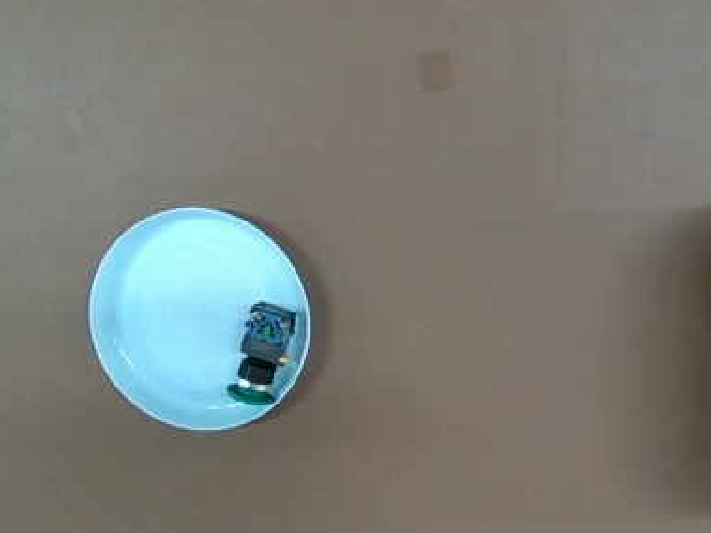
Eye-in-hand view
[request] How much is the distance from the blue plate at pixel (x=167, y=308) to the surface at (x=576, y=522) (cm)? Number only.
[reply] 38.8
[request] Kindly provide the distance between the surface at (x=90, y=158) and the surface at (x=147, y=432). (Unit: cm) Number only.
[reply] 23.7
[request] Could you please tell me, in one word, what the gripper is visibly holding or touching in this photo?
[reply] Nothing
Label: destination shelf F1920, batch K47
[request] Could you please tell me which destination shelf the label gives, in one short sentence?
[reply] The destination shelf is F1920.
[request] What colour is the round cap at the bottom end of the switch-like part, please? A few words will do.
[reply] Dark green
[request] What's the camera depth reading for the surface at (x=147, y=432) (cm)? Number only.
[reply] 64.0
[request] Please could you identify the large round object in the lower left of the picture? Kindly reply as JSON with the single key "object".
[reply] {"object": "plate"}
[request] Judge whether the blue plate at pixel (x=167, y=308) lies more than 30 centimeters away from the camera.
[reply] yep
